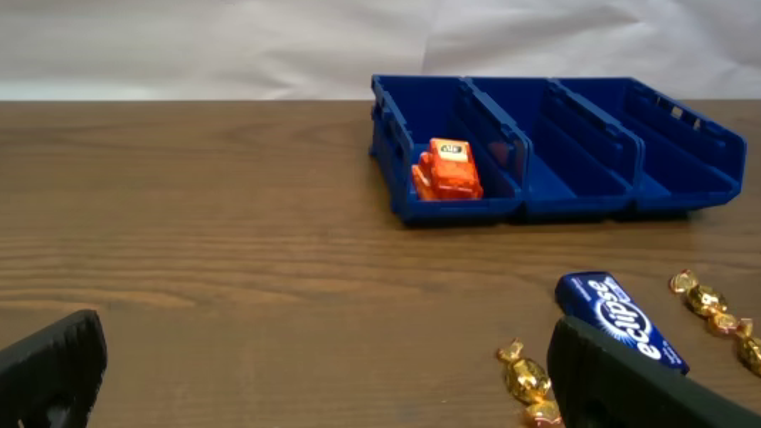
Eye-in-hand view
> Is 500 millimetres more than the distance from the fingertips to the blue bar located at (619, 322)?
yes
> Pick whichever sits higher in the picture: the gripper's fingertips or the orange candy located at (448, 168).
the orange candy located at (448, 168)
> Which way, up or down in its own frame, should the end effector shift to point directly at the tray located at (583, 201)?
down
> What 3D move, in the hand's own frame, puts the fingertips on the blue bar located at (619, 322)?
179 millimetres right, 136 millimetres down and 154 millimetres forward
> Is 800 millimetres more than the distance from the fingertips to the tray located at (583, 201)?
yes
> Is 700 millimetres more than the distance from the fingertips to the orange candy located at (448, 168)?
yes
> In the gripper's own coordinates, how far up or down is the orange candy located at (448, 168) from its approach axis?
100 millimetres down
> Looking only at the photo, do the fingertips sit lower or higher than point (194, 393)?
higher
